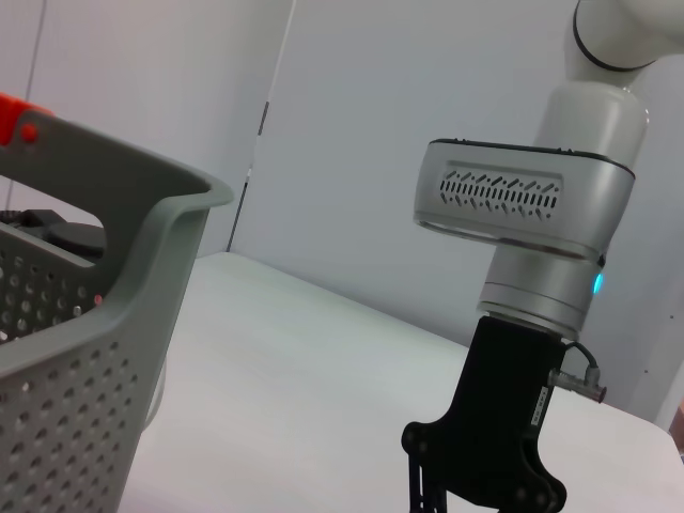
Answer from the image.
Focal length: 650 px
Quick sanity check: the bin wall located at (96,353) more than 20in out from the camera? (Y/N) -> N
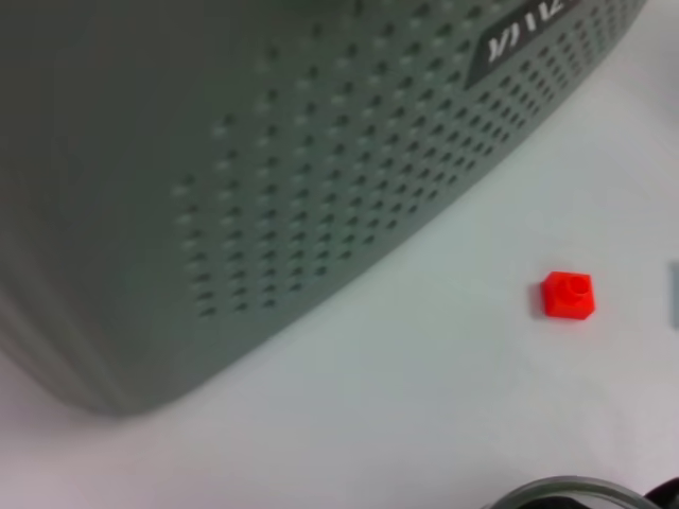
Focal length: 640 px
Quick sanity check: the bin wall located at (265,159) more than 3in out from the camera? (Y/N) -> Y
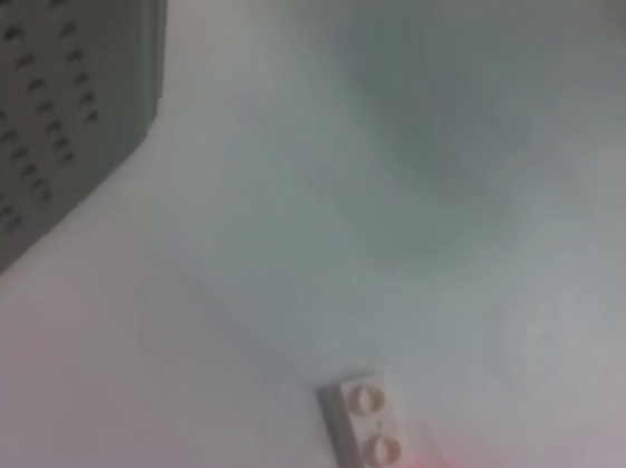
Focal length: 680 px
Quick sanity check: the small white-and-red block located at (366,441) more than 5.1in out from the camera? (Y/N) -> Y
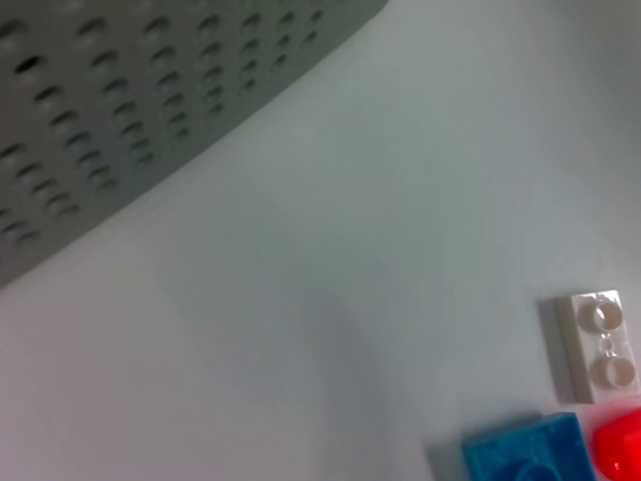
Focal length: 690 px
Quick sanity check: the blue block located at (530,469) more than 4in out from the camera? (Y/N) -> Y
